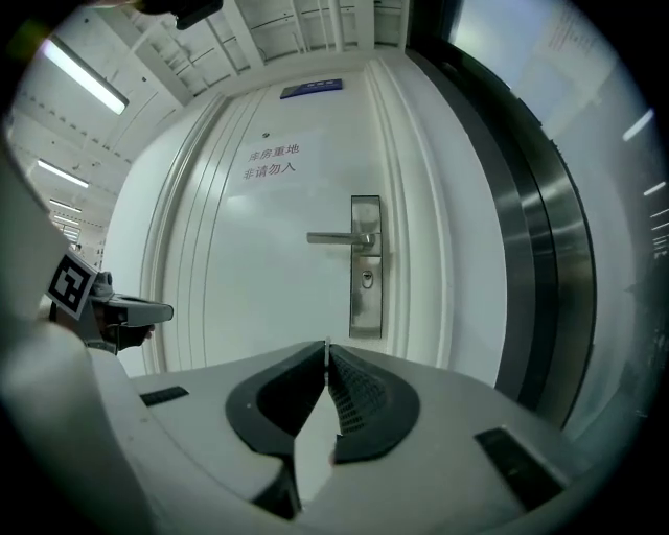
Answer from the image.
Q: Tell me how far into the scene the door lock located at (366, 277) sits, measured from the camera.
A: 34.6 centimeters.
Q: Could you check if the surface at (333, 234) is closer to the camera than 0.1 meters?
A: No.
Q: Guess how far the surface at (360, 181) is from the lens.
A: 39.3 centimeters.
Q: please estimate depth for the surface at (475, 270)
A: 29.1 centimeters.
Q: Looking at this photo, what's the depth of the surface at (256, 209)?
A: 41.7 centimeters.
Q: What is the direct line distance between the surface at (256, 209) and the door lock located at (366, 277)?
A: 35.9 centimeters.
